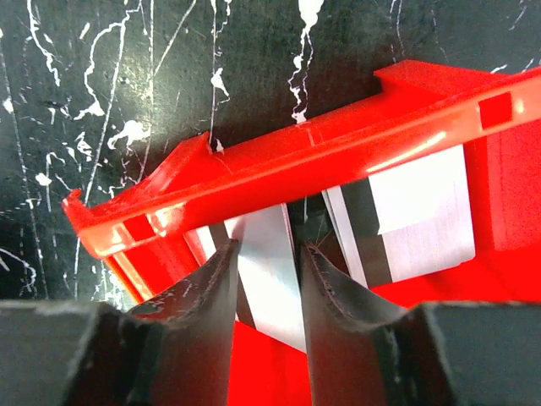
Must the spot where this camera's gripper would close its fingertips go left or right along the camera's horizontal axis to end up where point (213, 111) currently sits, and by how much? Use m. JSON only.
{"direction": "left", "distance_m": 0.026}

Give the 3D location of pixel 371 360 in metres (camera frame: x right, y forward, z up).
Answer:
(0.015, 0.050, -0.024)

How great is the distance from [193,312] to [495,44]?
15.6 centimetres

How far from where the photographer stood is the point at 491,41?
0.136 m

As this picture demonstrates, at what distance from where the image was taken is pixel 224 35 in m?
0.135

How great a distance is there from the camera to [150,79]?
0.143 m

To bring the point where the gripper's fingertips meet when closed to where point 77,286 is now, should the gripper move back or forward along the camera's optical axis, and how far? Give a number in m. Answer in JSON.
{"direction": "forward", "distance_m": 0.046}

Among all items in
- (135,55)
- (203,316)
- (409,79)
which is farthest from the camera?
(135,55)

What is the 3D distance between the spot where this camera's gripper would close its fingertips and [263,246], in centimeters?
0.4

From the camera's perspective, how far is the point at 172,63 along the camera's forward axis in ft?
0.460

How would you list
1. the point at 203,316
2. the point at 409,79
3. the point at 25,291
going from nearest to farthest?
the point at 203,316
the point at 409,79
the point at 25,291

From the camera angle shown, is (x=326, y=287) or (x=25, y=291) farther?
(x=25, y=291)

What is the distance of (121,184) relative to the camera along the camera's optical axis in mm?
165

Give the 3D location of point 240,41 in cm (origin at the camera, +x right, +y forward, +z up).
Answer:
(-1.4, 13.6, 6.8)

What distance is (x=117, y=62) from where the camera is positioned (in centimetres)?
14.0

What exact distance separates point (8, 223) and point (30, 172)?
3.7cm

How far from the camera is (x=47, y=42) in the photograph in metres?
0.137

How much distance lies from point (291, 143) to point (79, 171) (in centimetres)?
10.8

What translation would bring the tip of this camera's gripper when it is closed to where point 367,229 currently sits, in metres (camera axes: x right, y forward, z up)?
(0.046, 0.006, 0.009)

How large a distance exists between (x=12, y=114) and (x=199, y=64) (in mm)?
91

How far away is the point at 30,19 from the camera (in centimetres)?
13.3

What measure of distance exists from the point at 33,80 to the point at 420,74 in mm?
160

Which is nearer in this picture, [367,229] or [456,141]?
[456,141]

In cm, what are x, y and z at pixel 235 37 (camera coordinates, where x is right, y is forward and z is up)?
(-1.6, 13.6, 7.0)

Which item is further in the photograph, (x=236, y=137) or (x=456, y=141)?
(x=236, y=137)

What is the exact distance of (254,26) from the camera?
0.134m

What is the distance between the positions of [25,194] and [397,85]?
0.183m
